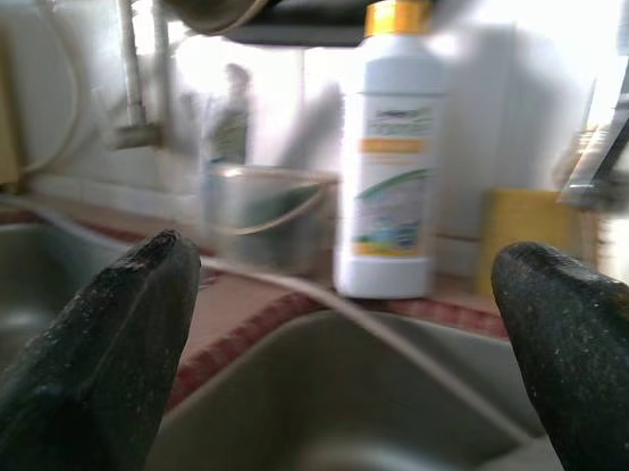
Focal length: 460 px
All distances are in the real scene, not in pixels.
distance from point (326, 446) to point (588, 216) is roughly 280 mm
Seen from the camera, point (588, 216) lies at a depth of 306 mm.
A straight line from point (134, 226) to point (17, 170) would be 287 mm long.
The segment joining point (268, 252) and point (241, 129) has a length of 134 mm.
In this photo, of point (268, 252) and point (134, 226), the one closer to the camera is point (268, 252).
